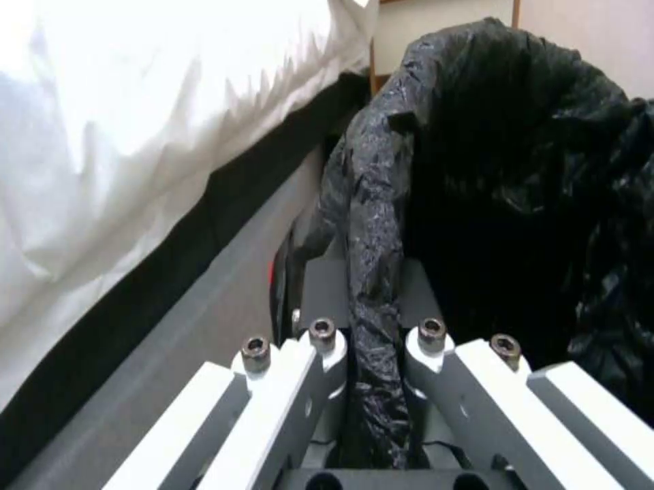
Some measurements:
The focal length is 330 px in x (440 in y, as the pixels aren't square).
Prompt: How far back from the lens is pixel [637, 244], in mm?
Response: 177 mm.

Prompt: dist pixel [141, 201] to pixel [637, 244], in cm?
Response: 40.1 cm.

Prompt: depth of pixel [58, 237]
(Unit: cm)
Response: 27.7 cm.

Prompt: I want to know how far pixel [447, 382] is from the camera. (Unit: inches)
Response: 3.3 in.

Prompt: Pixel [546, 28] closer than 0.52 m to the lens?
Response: No.

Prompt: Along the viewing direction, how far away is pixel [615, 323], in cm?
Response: 19.3 cm.

